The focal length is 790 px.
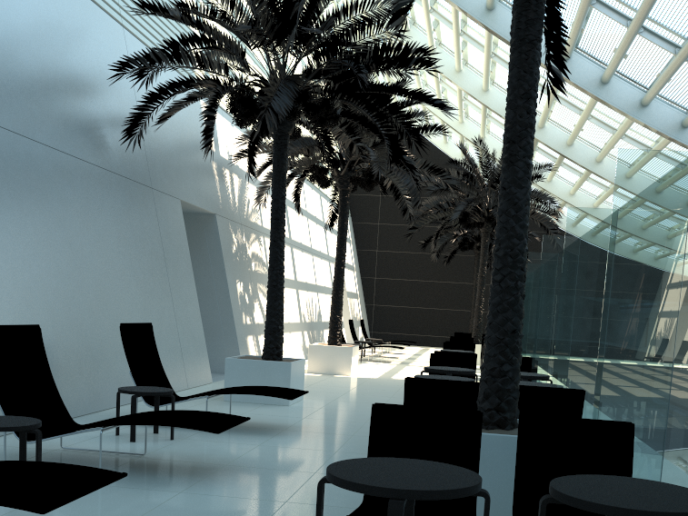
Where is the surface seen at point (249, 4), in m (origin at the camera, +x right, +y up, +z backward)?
(-1.41, 3.75, -12.98)

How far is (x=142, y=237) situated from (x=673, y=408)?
9.12m

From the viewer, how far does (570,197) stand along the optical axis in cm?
2927

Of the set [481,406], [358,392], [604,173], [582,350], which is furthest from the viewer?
[604,173]

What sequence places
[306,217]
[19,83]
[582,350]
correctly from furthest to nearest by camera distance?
1. [306,217]
2. [19,83]
3. [582,350]

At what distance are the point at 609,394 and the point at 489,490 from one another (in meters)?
1.07

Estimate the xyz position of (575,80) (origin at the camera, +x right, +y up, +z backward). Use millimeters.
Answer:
(4906, 3683, -17569)

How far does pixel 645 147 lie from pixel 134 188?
13.3m

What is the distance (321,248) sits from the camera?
27.9 meters

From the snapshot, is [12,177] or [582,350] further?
[12,177]

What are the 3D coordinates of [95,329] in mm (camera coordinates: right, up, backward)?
(-3182, -921, -10300)

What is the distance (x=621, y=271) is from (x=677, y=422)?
1.10 meters

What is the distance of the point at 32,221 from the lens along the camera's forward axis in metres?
9.40

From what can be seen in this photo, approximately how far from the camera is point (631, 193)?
5459 mm

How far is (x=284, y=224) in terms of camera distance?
12.4 meters

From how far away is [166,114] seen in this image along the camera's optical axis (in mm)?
13541

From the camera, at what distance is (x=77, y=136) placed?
11061 mm

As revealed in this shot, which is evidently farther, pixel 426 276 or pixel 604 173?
pixel 426 276

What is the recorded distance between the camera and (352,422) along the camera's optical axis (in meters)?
10.1

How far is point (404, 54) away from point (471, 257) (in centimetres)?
2493

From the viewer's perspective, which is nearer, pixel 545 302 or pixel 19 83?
pixel 19 83

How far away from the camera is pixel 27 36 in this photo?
10.3 meters

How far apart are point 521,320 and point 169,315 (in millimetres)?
8017
